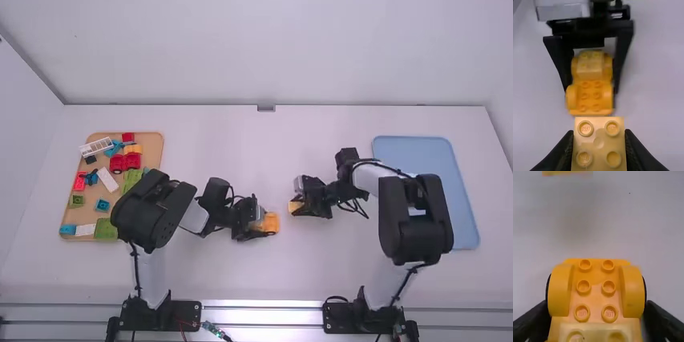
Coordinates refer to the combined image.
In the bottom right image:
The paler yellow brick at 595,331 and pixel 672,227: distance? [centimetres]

I get 14.4 cm.

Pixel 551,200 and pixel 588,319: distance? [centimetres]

I get 16.3 cm.

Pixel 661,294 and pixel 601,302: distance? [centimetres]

I get 5.8 cm.

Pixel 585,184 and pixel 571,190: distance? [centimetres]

I get 2.4 cm.

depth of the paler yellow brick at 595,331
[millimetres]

Maybe 71 mm.

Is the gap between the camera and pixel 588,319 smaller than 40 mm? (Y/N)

N

